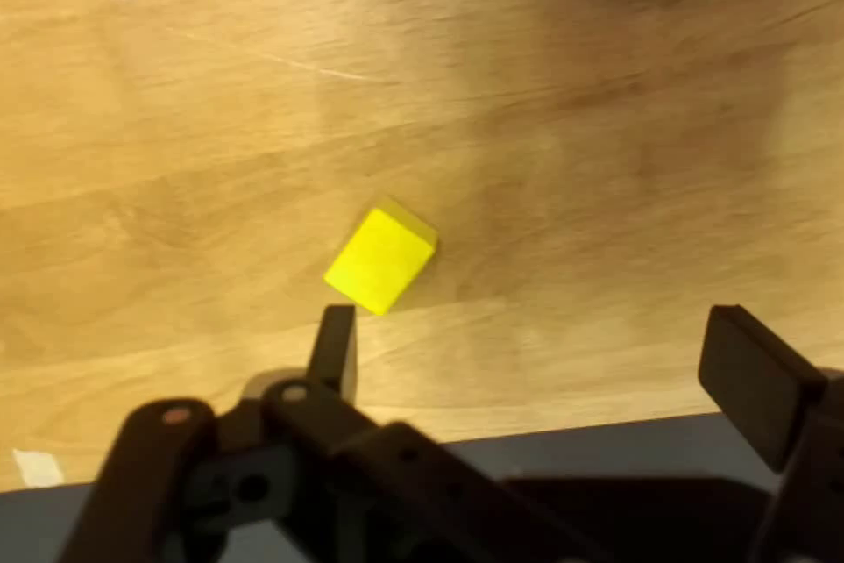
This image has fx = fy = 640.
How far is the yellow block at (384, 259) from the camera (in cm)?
24.4
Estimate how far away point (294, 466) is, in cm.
11.2
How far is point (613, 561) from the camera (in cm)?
7.1
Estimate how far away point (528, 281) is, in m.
0.261
